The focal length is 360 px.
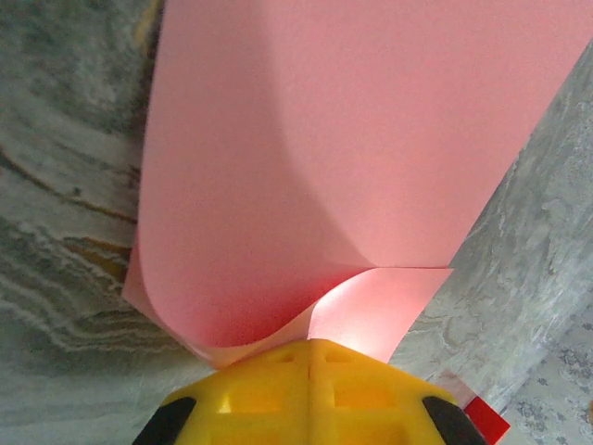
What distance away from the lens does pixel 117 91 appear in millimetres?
39

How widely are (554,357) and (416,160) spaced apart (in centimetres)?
66.5

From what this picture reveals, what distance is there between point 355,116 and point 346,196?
0.016 meters

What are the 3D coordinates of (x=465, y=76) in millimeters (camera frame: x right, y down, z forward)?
(35, -31, 76)

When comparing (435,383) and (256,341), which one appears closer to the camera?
(256,341)

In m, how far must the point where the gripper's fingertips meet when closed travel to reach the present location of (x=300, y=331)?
0.011

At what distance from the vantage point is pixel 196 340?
0.066 metres

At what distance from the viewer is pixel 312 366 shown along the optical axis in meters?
0.073

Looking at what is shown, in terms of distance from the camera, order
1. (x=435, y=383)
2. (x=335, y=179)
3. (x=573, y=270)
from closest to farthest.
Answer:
(x=335, y=179), (x=435, y=383), (x=573, y=270)

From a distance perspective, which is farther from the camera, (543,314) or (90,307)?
(543,314)

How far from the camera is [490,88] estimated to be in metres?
0.084

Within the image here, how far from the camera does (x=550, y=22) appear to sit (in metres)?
0.084

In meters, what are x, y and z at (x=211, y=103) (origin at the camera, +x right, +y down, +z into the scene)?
(-0.012, -0.015, 0.047)

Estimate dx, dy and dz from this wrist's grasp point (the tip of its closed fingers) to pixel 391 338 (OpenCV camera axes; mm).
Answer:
(29, 4, 31)

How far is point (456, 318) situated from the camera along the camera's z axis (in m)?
0.159

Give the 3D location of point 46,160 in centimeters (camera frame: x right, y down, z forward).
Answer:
(-2.7, -0.7, 3.9)

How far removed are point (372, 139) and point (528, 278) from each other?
0.183 metres

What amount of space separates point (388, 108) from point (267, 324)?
0.162 ft

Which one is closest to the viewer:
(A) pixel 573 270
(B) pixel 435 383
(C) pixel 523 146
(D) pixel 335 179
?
(D) pixel 335 179

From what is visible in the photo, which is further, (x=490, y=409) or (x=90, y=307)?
(x=490, y=409)

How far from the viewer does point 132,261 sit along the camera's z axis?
0.051m

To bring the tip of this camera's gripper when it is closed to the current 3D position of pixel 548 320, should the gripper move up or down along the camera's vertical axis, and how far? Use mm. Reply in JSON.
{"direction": "down", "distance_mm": 58}

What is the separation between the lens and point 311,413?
5.8cm

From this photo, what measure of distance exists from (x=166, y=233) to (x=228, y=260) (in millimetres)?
13

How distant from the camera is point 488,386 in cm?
33.3

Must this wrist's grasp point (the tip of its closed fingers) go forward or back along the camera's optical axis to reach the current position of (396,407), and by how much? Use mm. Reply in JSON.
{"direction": "back", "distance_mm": 33}
